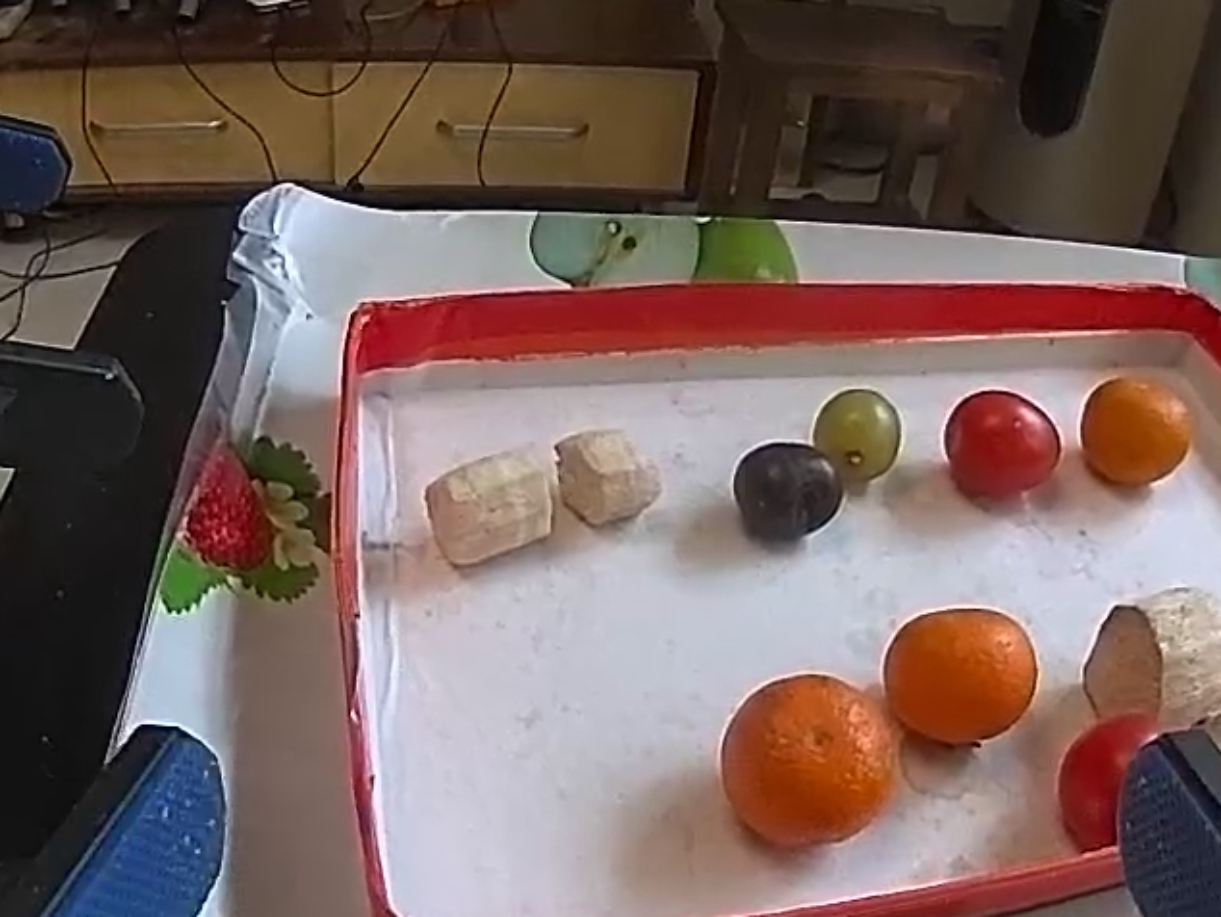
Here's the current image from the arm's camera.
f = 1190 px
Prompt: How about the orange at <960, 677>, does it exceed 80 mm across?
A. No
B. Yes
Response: A. No

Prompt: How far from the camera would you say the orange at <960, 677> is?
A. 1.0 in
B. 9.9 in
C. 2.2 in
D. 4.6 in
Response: B. 9.9 in

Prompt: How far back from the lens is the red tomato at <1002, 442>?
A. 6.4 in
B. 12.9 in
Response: B. 12.9 in

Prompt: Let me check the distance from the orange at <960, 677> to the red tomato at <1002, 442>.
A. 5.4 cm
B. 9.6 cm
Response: B. 9.6 cm

